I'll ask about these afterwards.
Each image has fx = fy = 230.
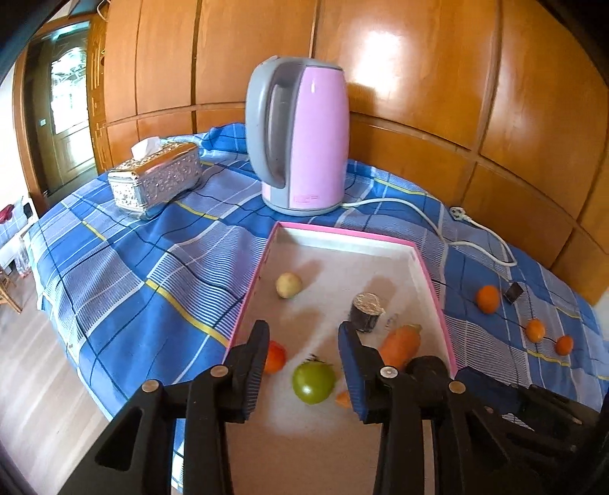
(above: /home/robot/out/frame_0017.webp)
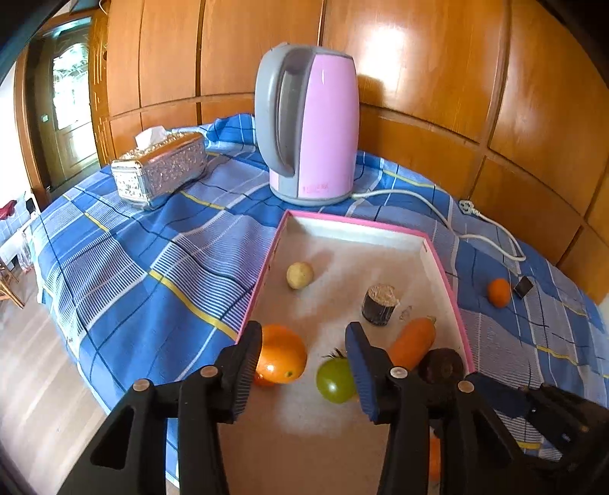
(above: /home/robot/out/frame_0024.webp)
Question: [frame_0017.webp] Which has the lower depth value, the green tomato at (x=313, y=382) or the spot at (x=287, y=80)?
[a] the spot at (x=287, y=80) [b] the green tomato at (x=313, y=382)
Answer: b

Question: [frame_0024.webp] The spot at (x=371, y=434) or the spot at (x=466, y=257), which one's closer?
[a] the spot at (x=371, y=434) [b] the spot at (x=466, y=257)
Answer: a

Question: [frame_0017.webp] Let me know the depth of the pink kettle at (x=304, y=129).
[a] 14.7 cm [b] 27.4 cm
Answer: b

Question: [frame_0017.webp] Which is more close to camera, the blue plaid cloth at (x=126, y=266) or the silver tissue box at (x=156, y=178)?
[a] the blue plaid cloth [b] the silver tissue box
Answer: a

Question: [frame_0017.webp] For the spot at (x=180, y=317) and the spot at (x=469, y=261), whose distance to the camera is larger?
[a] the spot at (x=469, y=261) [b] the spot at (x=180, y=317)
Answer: a

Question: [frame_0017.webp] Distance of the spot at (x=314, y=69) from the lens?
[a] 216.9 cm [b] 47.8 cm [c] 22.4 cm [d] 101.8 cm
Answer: c

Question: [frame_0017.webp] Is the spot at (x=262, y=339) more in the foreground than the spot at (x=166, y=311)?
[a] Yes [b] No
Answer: a

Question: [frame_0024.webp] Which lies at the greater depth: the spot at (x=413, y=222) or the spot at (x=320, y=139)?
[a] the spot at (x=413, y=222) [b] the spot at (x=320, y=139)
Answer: a

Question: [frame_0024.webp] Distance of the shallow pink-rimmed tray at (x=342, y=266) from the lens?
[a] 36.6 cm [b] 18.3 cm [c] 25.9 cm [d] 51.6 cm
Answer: c

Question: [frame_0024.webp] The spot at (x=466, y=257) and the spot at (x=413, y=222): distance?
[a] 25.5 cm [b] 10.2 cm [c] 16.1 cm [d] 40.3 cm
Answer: b

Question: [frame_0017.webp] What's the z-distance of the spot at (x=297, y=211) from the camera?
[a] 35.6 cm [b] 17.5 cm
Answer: a

